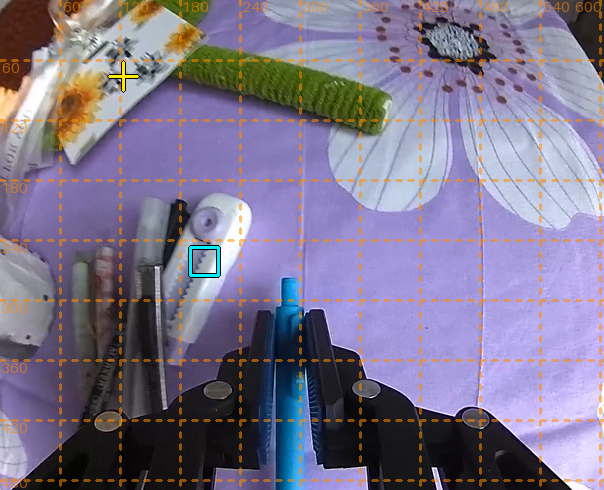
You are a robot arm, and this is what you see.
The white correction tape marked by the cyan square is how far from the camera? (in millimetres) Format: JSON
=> {"estimate_mm": 144}
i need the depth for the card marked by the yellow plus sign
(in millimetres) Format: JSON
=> {"estimate_mm": 179}
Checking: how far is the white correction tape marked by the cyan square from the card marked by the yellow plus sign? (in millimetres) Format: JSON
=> {"estimate_mm": 133}
